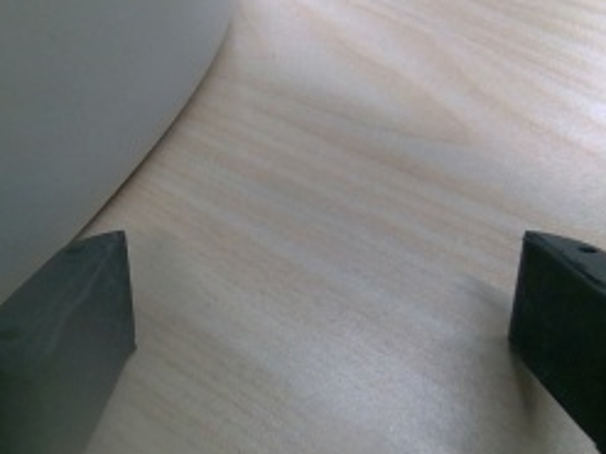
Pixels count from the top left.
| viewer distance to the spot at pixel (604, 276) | 8.5 cm |
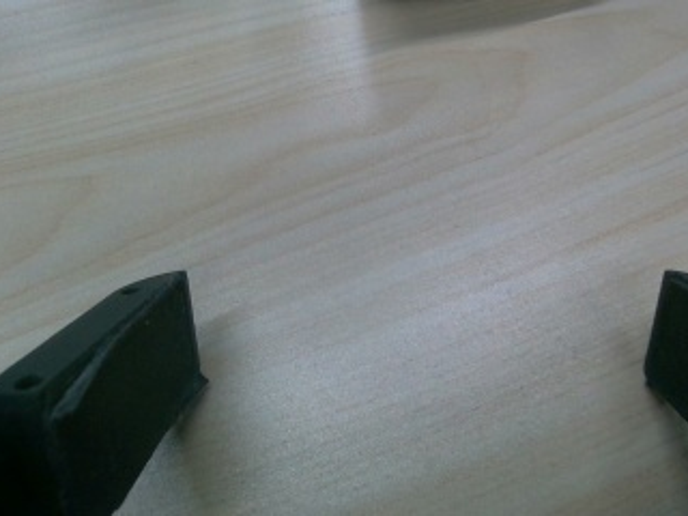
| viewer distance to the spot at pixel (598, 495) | 8.3 cm |
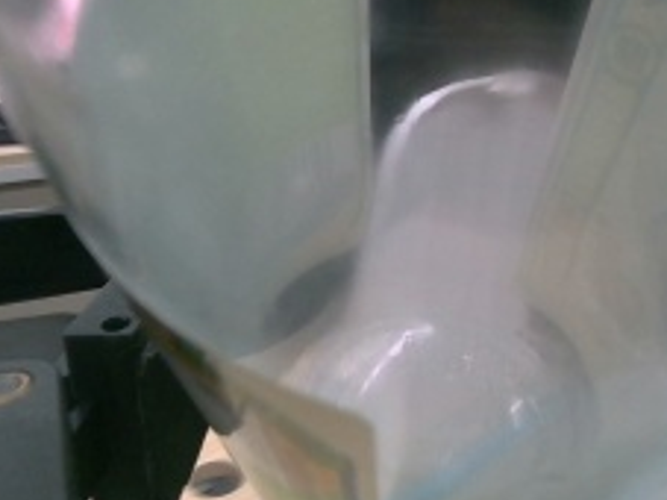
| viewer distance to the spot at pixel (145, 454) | 7.5 cm |
